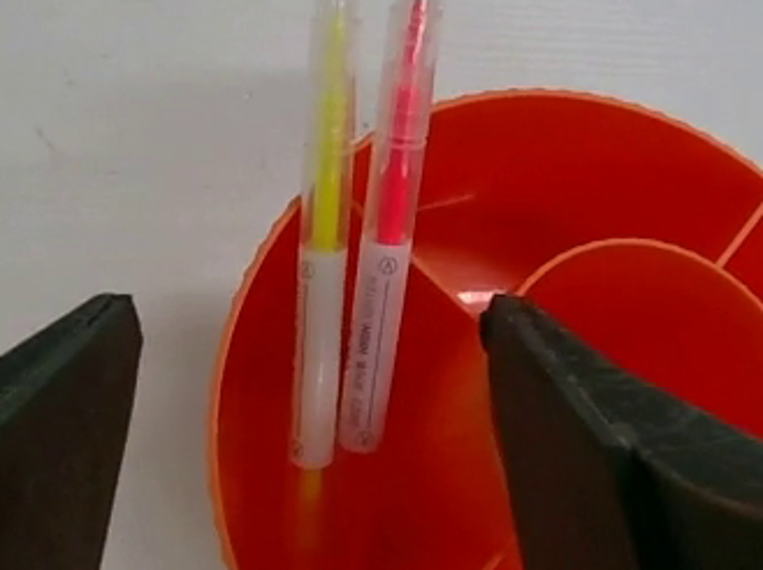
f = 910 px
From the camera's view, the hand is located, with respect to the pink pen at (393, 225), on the left.
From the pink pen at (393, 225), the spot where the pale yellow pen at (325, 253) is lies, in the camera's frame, 0.012 metres to the left, 0.005 metres down and 0.008 metres forward.
